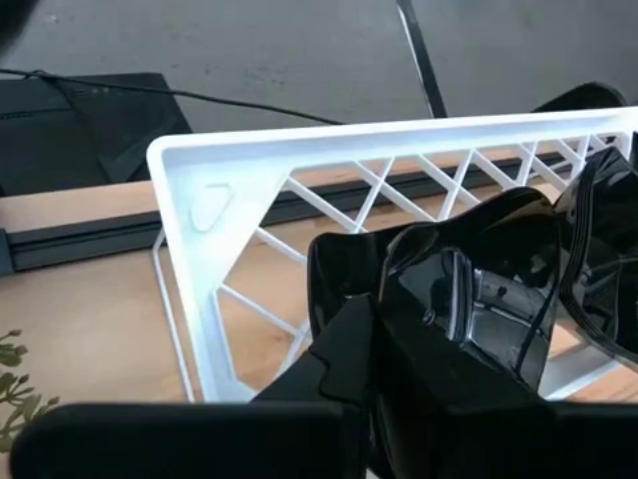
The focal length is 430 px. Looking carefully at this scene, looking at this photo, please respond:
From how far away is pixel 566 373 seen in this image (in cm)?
19.7

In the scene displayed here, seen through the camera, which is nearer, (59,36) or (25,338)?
(25,338)

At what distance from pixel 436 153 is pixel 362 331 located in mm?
144

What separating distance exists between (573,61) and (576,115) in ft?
7.281

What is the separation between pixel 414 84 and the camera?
1581 millimetres

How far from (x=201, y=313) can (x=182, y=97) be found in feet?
3.956

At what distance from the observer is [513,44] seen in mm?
1870

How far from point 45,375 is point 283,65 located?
4.264ft

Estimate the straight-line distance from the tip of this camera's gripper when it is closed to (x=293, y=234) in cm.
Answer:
21.3

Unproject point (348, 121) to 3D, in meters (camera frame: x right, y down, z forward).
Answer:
(0.100, -0.389, 1.425)

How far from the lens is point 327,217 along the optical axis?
1.089 feet

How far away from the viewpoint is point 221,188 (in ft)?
0.525

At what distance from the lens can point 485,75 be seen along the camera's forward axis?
175.0cm

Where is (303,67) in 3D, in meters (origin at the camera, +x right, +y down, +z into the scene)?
(-0.049, -0.561, 1.407)

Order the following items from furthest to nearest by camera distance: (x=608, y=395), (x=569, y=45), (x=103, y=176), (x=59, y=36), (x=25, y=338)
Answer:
1. (x=569, y=45)
2. (x=59, y=36)
3. (x=103, y=176)
4. (x=608, y=395)
5. (x=25, y=338)

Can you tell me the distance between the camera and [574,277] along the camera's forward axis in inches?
6.81

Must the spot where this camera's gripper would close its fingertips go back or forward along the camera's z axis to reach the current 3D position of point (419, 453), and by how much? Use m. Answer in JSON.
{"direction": "back", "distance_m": 0.040}

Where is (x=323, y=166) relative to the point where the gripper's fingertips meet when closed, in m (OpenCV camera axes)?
(-0.012, -0.050, 0.072)

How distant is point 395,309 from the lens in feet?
0.316

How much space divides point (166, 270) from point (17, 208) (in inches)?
3.49

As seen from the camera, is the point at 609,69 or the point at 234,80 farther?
the point at 609,69

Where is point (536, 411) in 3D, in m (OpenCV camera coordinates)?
(0.018, 0.015, 0.036)

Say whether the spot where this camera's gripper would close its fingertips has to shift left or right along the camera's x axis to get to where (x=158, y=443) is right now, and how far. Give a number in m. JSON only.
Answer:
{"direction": "left", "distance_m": 0.027}

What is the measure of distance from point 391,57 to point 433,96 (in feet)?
0.699

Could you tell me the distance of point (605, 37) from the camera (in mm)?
2178

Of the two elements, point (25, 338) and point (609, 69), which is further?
point (609, 69)

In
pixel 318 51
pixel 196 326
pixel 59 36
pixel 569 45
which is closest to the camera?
pixel 196 326
